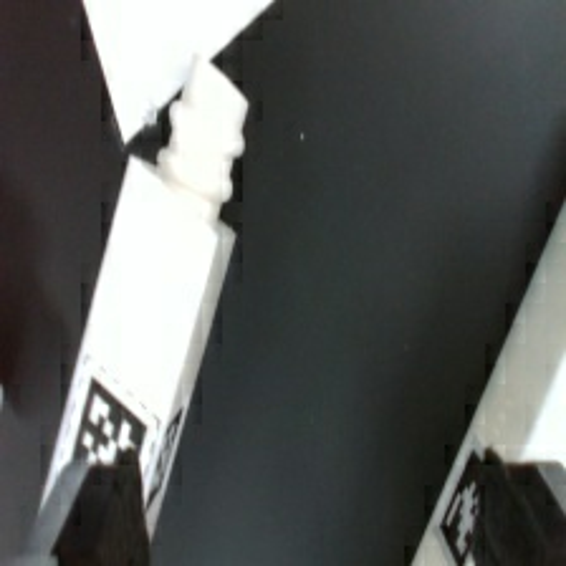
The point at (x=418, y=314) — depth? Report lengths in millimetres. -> Estimated at 149 mm.
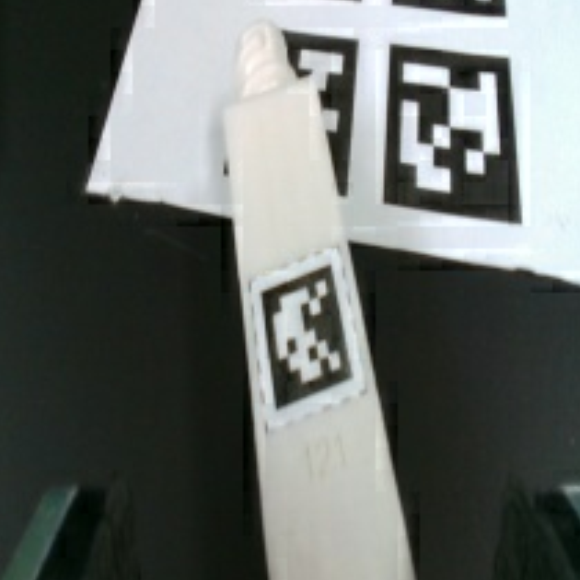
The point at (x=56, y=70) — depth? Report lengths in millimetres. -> Estimated at 191 mm.
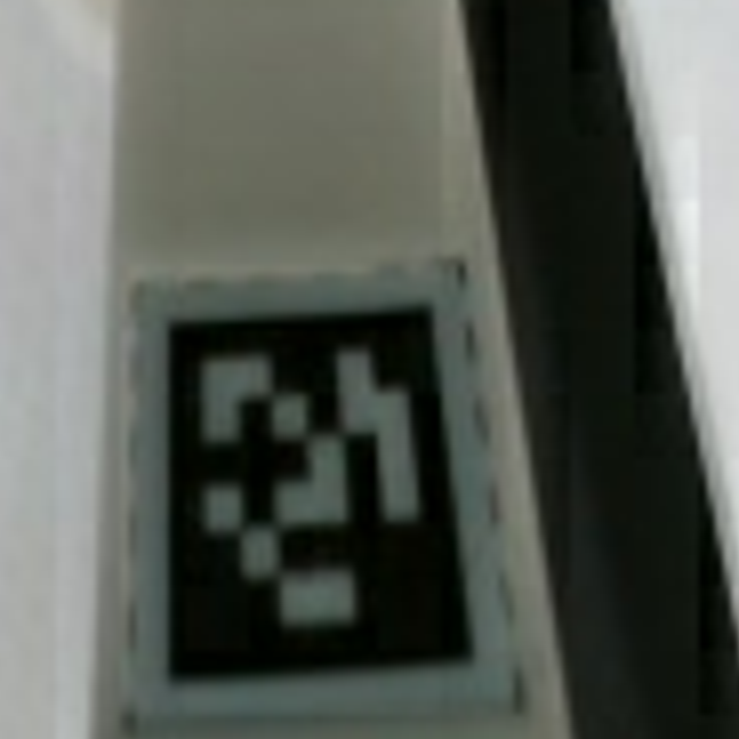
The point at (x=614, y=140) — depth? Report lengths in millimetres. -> Estimated at 214 mm.
